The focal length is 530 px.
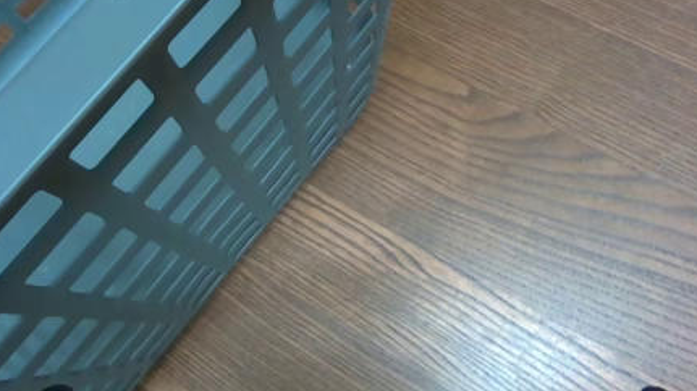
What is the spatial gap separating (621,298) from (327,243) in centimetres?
19.7

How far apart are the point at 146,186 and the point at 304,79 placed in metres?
0.09

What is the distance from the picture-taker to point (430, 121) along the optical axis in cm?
38.3

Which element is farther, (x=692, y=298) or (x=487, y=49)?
(x=487, y=49)

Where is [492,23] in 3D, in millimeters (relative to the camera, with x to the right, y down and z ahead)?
(108, -129, 404)

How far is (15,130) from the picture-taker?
9.7 cm

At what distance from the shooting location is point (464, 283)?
0.35 meters

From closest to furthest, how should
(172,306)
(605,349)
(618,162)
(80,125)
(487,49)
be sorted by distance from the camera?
(80,125)
(172,306)
(605,349)
(618,162)
(487,49)

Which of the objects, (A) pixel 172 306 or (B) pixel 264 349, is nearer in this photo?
(A) pixel 172 306

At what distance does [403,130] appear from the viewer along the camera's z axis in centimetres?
38.3

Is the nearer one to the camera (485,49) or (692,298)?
(692,298)

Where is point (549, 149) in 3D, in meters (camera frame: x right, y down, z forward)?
(0.140, -0.032, 0.371)

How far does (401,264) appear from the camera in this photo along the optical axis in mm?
354

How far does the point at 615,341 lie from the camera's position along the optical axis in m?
0.33

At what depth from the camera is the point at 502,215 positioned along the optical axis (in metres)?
0.36

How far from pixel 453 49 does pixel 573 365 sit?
238 mm

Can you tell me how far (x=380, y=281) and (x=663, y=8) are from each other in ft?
0.96

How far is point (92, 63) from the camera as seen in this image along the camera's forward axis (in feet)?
0.33

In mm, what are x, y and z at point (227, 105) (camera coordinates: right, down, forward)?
(-41, -30, 180)

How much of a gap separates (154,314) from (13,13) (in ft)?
0.85

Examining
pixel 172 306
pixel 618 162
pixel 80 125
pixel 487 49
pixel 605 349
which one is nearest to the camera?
pixel 80 125

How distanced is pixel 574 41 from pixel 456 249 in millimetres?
182

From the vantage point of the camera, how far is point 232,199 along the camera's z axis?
0.780 ft
